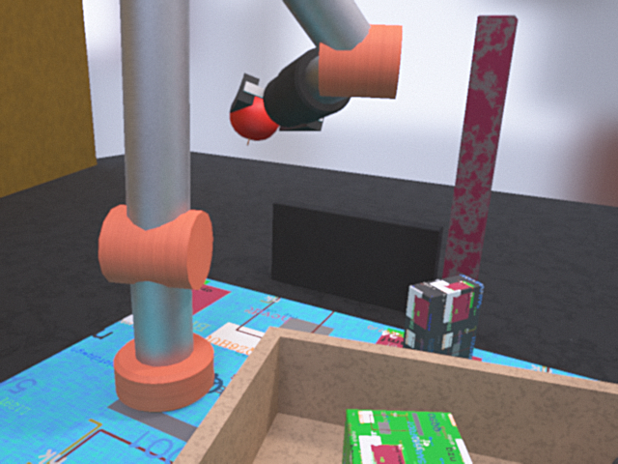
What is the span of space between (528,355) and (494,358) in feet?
4.843

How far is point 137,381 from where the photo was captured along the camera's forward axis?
402 mm

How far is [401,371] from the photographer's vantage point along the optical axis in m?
0.376

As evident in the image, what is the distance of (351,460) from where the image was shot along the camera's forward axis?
10.61 inches

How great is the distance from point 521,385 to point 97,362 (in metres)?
0.380

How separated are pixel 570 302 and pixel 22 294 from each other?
8.002 ft

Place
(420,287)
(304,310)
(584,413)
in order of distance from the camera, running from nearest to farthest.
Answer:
1. (584,413)
2. (420,287)
3. (304,310)

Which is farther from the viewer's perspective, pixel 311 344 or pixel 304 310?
pixel 304 310

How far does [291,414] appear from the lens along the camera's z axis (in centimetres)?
41.3

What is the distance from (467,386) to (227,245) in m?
2.541

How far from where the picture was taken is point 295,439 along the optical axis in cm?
38.6

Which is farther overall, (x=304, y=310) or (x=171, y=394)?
(x=304, y=310)

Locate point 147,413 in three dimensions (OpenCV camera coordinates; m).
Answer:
(-0.135, 0.151, 0.412)

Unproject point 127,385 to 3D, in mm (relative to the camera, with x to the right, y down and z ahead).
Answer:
(-149, 126, 407)

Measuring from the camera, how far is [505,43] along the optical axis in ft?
5.258

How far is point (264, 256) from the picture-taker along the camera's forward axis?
2.684 m

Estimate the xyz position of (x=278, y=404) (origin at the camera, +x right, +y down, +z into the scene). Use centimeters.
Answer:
(-2.5, 14.4, 41.3)

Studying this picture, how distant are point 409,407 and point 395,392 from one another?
0.016m

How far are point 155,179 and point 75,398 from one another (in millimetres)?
209

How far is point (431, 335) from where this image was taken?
0.466 meters

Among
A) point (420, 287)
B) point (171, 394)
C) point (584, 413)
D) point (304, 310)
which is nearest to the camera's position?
point (584, 413)

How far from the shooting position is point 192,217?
38.9 centimetres
